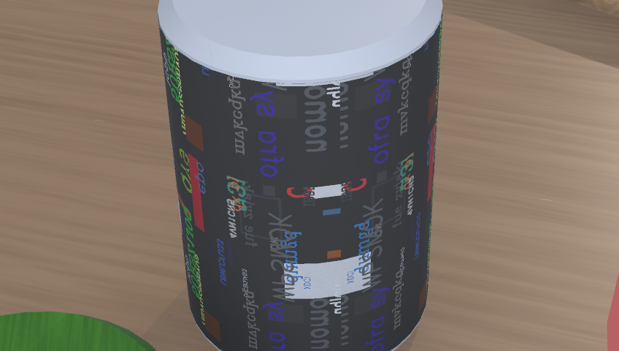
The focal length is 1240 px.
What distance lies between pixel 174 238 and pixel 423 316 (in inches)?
3.49

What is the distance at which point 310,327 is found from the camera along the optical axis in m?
0.343

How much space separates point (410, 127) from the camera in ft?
1.040

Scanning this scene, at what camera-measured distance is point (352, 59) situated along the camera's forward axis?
0.295m

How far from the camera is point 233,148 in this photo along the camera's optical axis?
0.310 m

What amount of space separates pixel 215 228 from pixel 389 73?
6.8 centimetres

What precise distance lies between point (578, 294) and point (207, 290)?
11.8cm

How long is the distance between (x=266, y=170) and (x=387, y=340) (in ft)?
0.248

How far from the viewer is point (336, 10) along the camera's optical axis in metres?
0.310

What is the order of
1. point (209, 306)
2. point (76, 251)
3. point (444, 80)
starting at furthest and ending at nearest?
point (444, 80) > point (76, 251) > point (209, 306)

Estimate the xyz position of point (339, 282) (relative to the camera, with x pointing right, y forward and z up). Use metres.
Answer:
(0.008, 0.334, -0.029)

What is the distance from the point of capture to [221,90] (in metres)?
0.301

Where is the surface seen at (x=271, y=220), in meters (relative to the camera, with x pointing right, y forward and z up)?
(-0.010, 0.321, -0.012)

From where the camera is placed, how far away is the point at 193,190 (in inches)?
13.08

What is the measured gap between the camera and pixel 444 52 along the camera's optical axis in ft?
1.634

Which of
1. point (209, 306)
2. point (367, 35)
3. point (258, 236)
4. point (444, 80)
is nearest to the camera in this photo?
point (367, 35)

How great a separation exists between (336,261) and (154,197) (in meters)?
0.117

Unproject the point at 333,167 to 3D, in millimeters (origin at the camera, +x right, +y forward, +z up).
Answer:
(6, 310, 2)

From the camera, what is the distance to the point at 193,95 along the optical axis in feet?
1.015

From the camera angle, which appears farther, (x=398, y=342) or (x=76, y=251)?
(x=76, y=251)

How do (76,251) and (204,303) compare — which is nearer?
(204,303)

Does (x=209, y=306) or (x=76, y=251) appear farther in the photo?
(x=76, y=251)
